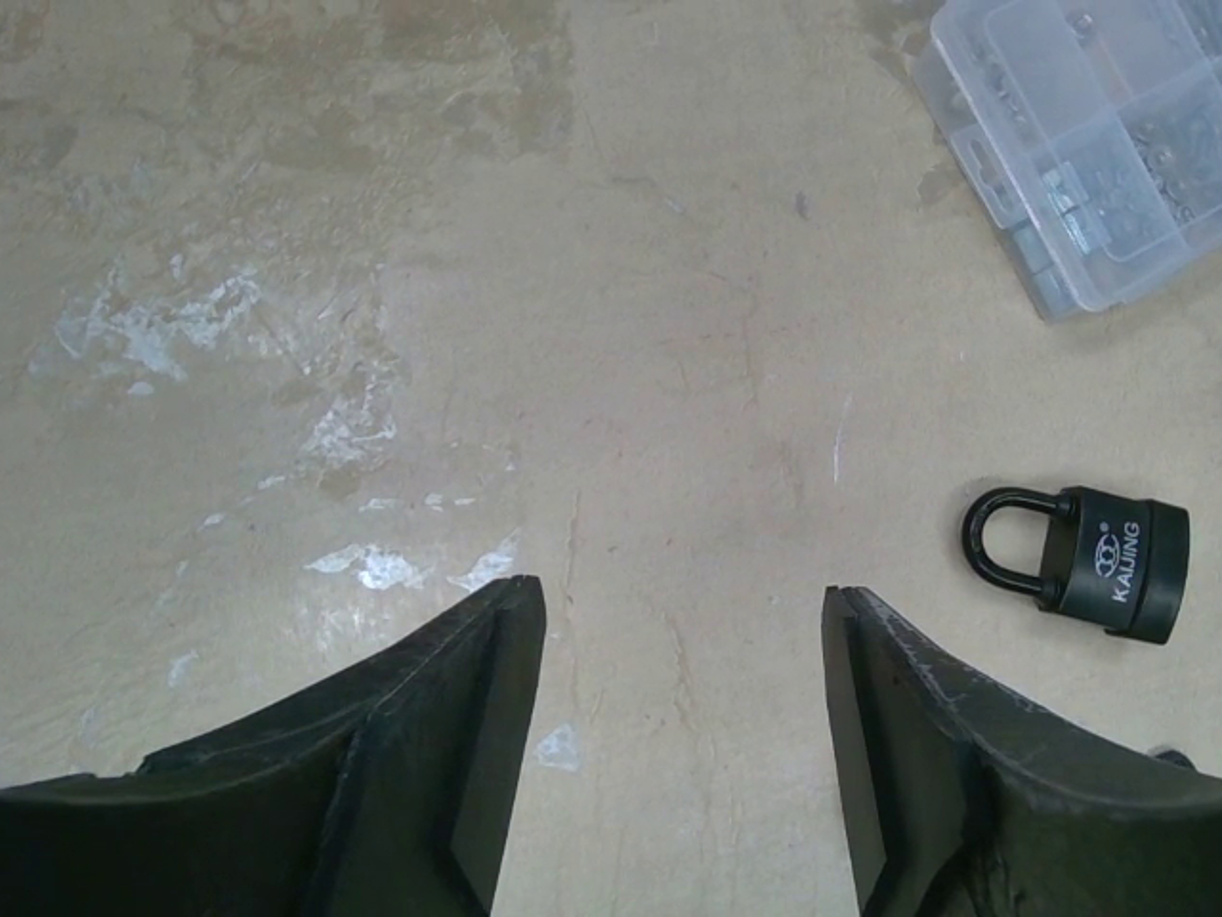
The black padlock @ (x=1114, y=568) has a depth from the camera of 32 cm.
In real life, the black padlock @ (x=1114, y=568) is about 9 cm long.
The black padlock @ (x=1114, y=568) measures 5 cm across.
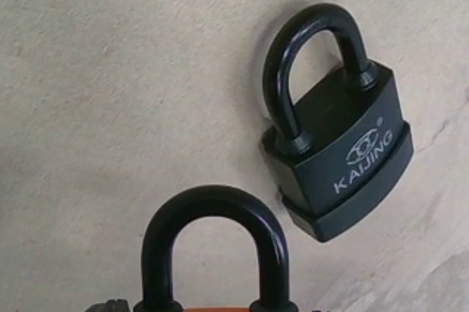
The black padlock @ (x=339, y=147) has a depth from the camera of 22 cm.
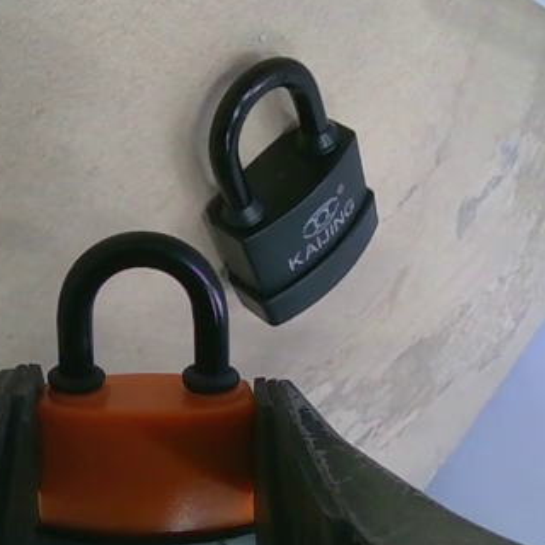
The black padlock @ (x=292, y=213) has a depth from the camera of 22 cm.
